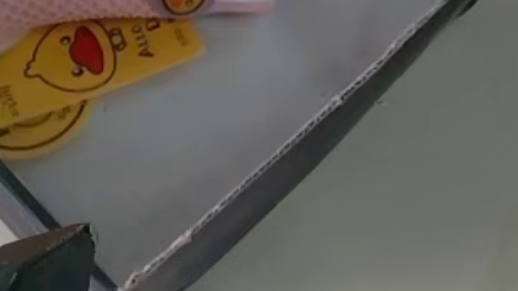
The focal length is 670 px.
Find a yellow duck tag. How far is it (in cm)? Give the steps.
Pixel: (65, 65)
Edge pixels: (67, 23), (92, 99)
Size in the image = √((92 - 67)² + (99 - 23)²) = 80 px
Actual size ≈ 2.6 cm
Depth = focal length · actual size / size in the image = 670 · 2.6 / 80 = 21.8 cm
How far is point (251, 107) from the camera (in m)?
0.241
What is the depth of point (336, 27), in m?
0.253
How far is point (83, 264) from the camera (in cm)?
10.1
